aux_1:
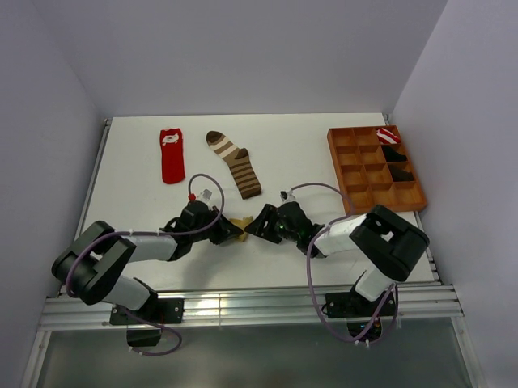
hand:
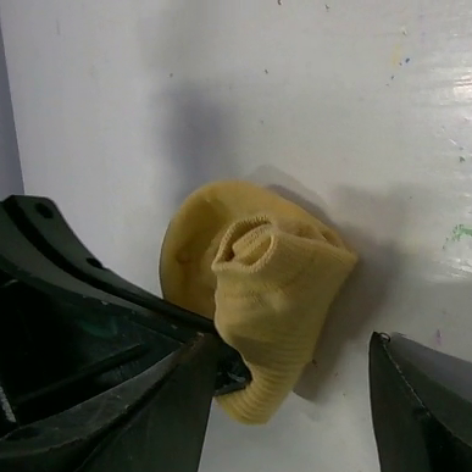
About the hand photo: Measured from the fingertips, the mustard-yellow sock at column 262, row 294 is 0.9 inches away.
